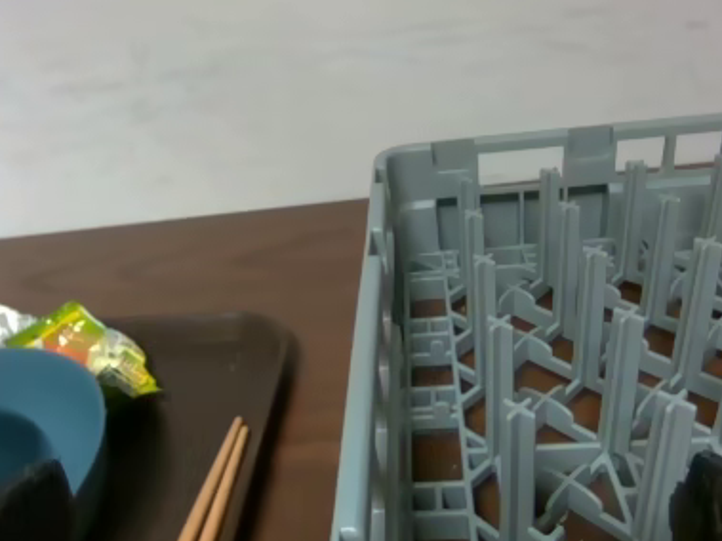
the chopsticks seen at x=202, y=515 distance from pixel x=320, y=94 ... 39 centimetres.
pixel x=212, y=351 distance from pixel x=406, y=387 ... 15 centimetres.
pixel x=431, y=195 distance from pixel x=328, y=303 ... 11 centimetres.
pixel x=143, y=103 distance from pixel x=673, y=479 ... 52 centimetres.
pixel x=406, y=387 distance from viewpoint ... 33 centimetres.
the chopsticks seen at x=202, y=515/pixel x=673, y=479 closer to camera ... Pixel x=673, y=479.
